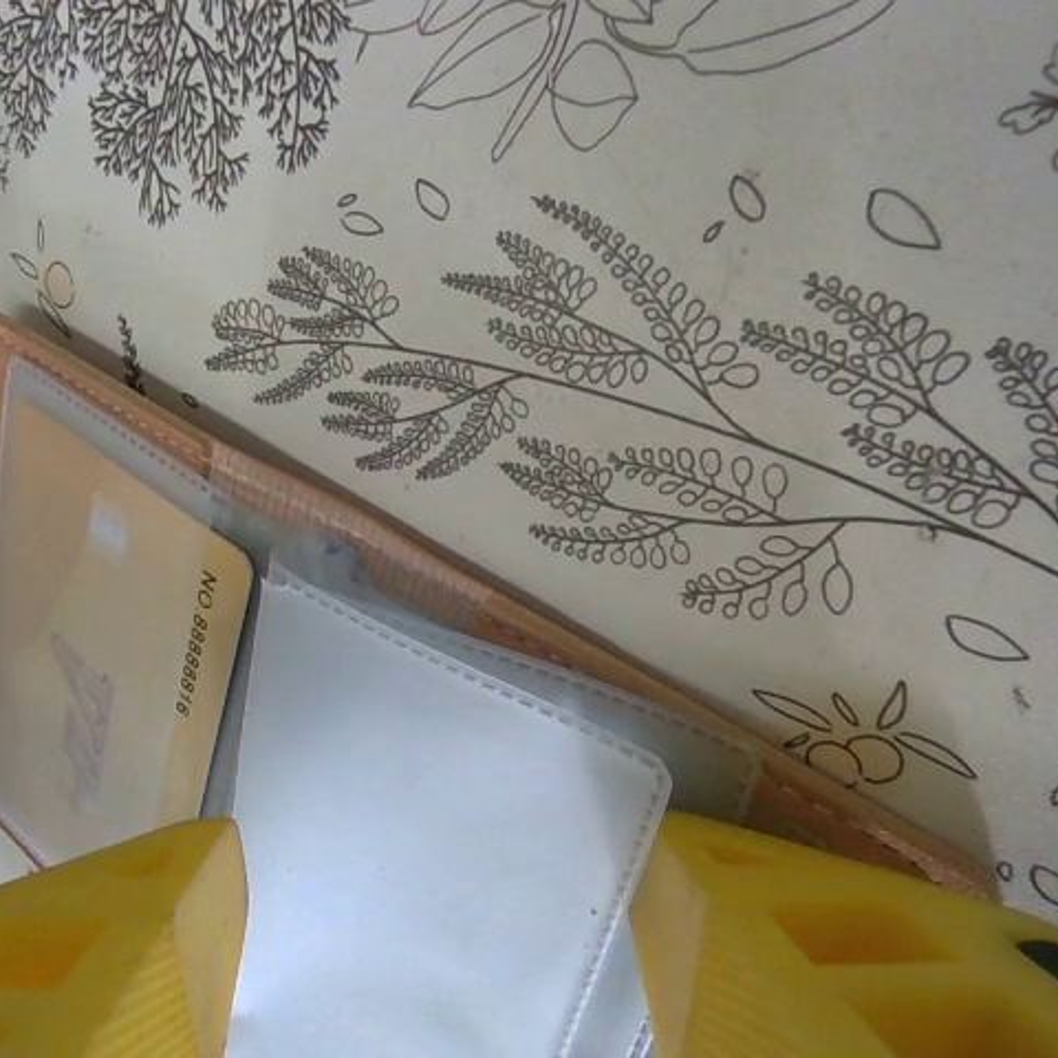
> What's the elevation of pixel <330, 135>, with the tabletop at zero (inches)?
0.0
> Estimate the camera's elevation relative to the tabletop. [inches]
3.4
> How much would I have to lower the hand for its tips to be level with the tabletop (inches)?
0.7
